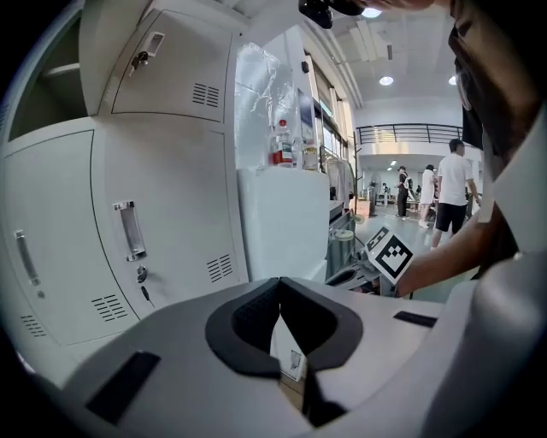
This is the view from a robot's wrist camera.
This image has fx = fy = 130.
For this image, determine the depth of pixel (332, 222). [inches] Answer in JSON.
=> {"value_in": 40.0}
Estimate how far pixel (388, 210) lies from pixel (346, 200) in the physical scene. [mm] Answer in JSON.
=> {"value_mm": 3104}
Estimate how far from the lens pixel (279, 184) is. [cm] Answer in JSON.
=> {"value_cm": 37.1}
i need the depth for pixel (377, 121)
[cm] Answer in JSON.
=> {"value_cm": 312.1}
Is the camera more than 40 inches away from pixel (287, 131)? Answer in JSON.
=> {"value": false}
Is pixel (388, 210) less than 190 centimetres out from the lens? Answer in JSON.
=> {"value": false}
